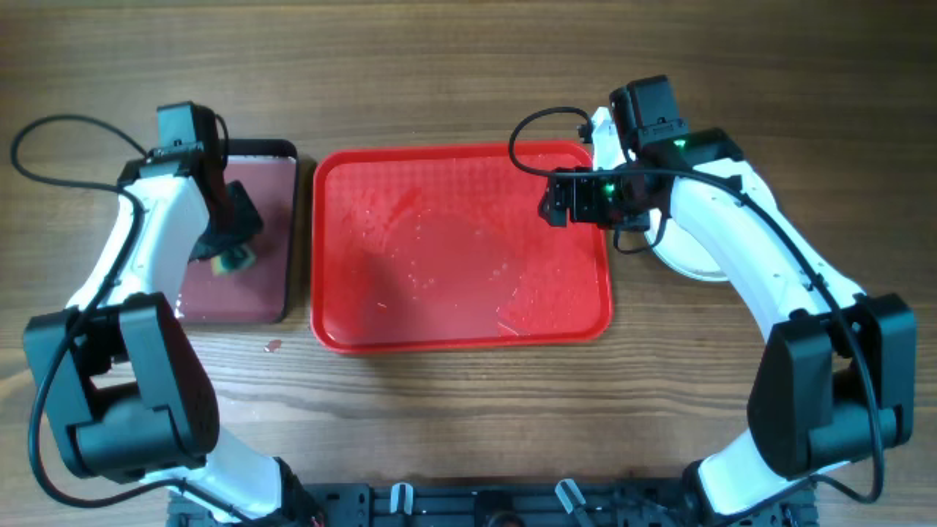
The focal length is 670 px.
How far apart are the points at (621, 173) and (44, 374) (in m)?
0.55
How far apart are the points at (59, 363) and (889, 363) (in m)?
0.55
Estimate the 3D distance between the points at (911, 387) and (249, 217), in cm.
67.9
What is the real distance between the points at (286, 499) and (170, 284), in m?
0.29
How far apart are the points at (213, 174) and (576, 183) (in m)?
0.38
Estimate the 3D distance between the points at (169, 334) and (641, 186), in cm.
41.7
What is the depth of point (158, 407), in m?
0.46
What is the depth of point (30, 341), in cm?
44.0
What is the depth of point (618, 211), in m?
0.73
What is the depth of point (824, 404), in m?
0.45
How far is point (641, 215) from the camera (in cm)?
78.0
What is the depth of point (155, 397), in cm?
45.3
